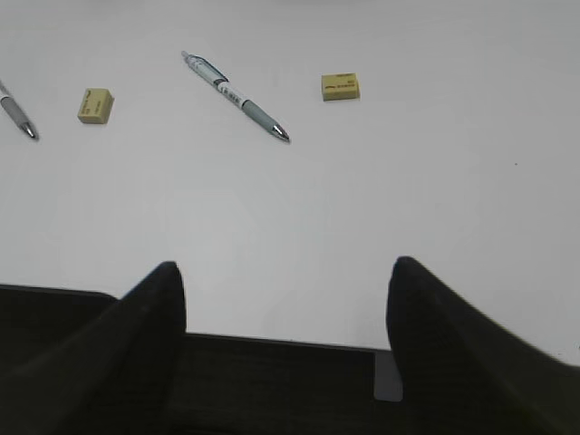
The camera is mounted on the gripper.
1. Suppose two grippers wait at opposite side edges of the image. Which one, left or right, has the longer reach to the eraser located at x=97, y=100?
right
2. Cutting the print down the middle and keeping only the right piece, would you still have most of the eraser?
no
